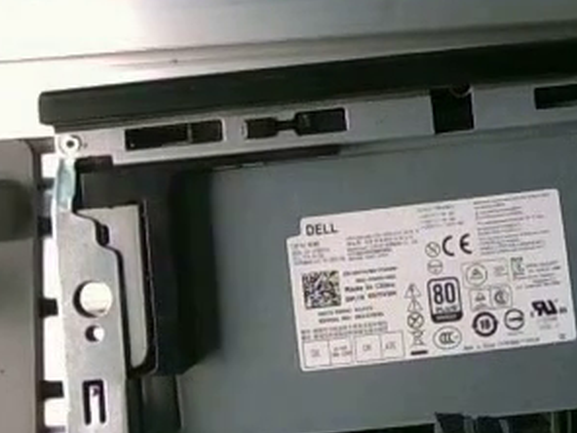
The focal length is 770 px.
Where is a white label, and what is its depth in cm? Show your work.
Position in the image: (466, 275)
Endpoints: (294, 296), (565, 264)
Size in pixels = √((565 − 294)² + (296 − 264)²) = 273 px
Actual size ≈ 7.6 cm
Distance from the camera = focal length × actual size ÷ size in pixels = 770 × 7.6 ÷ 273 = 21.4 cm
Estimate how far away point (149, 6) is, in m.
0.381
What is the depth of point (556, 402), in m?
0.212
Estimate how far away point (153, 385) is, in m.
0.212
